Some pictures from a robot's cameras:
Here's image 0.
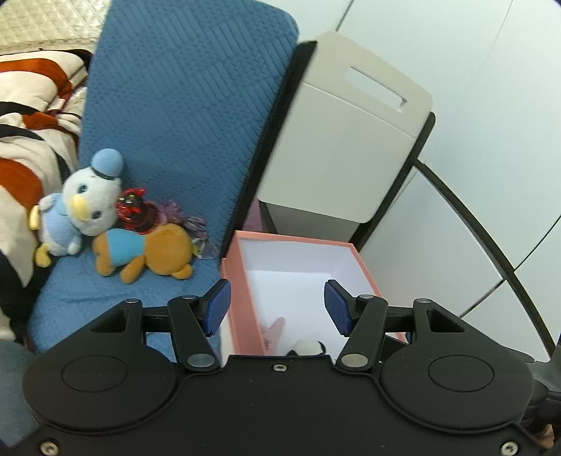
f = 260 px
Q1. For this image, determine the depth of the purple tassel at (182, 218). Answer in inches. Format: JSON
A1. {"estimate_in": 22.7}

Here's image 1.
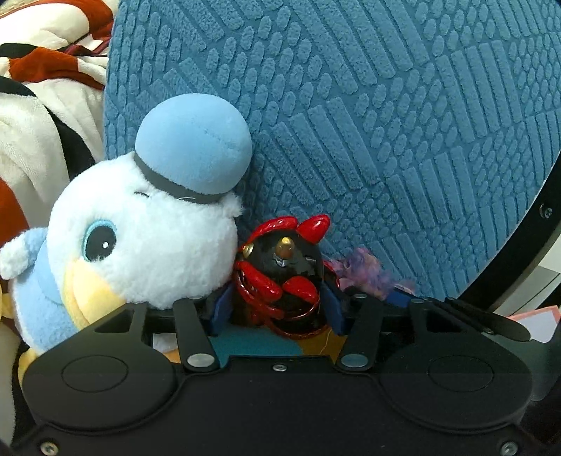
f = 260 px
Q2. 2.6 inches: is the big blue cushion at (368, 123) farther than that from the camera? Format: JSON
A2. {"estimate": true}

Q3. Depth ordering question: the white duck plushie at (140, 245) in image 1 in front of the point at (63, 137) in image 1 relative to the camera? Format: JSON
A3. {"estimate": true}

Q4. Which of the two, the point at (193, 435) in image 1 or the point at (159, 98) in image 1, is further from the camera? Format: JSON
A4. {"estimate": "point at (159, 98) in image 1"}

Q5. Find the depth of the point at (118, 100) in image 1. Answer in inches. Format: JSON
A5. {"estimate_in": 5.9}

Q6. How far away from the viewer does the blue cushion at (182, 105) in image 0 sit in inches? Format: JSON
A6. {"estimate_in": 17.5}

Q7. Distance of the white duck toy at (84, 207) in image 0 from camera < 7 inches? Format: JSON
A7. {"estimate": false}

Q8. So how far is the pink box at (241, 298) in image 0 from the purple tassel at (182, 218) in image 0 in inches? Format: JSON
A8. {"estimate_in": 9.5}

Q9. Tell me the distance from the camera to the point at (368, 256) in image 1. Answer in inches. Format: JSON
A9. {"estimate_in": 8.5}

